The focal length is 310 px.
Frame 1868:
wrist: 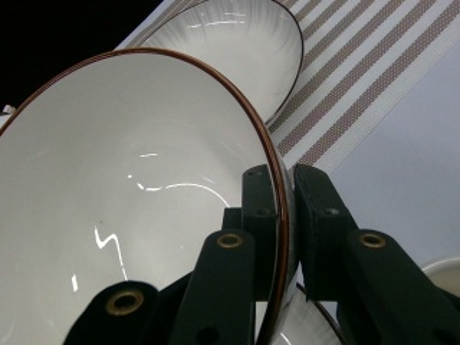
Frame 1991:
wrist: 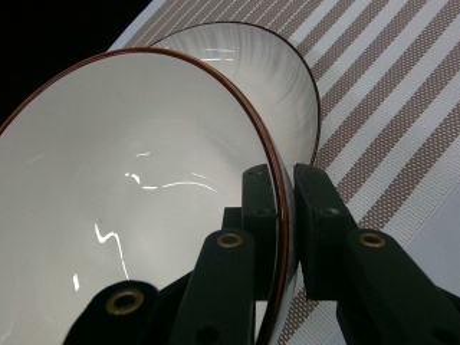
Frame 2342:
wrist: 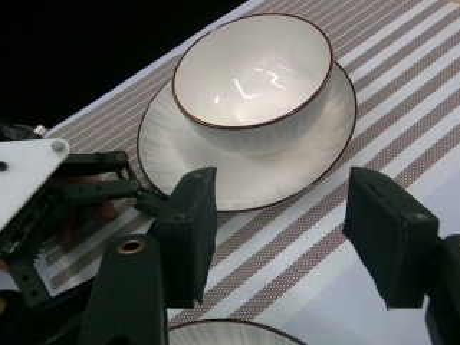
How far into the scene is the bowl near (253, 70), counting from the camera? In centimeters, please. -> 26.4
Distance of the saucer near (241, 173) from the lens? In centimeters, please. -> 25.1
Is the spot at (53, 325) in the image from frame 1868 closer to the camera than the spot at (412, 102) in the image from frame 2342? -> yes
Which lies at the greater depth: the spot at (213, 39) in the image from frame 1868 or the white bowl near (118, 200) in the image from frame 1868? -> spot at (213, 39) in the image from frame 1868
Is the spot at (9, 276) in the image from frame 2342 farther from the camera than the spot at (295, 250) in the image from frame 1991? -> yes
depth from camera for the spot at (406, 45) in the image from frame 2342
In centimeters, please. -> 28.4
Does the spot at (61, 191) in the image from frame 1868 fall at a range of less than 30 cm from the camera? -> yes
